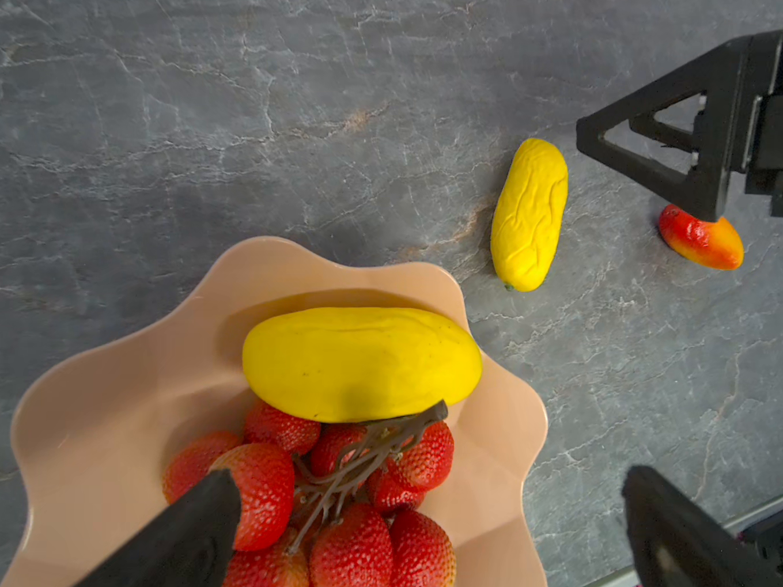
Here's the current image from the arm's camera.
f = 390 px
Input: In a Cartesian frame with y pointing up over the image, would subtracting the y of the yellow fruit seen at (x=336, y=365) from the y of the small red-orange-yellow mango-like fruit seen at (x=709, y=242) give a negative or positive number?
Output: positive
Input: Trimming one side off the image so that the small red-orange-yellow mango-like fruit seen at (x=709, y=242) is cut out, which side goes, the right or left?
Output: right
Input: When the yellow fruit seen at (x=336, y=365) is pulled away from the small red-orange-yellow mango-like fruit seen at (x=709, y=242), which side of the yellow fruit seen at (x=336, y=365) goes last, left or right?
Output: right
